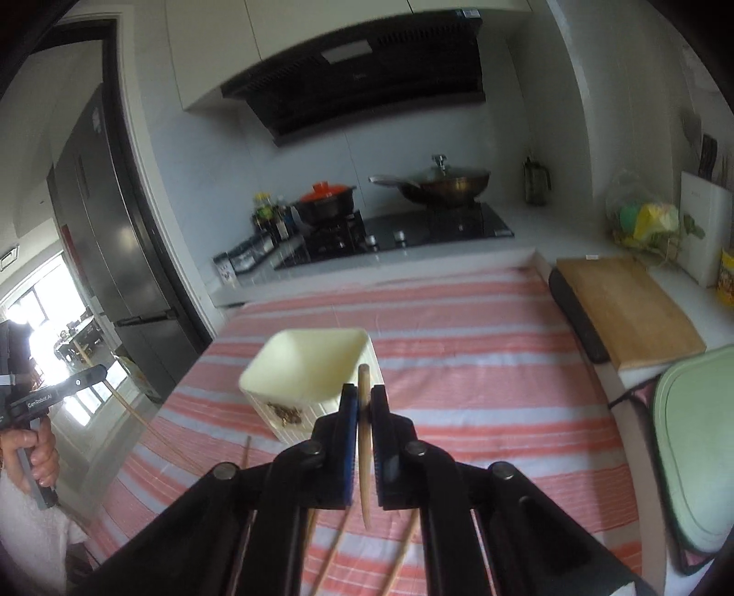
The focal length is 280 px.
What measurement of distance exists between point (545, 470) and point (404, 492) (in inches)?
11.90

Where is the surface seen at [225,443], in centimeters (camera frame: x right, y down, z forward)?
(-23.0, 21.4, 40.2)

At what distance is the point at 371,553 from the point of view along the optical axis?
0.739 ft

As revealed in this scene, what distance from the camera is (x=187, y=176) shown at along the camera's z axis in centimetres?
77.7

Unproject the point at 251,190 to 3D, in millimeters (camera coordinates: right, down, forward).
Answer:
(-513, -588, 1145)

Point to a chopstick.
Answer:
(365, 440)

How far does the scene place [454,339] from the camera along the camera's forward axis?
48.4 centimetres

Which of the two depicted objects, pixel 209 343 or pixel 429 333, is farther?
pixel 209 343

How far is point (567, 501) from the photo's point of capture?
19.7 centimetres

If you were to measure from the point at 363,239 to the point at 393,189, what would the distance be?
0.363 m

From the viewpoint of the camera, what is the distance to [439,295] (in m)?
0.618

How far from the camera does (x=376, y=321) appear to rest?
0.599m

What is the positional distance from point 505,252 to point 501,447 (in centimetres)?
48.4

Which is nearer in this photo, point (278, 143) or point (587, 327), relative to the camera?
point (587, 327)

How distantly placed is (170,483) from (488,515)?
0.518 m

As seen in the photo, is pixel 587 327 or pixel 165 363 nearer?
pixel 587 327

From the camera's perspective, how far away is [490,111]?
822 mm

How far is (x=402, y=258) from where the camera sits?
2.333 feet
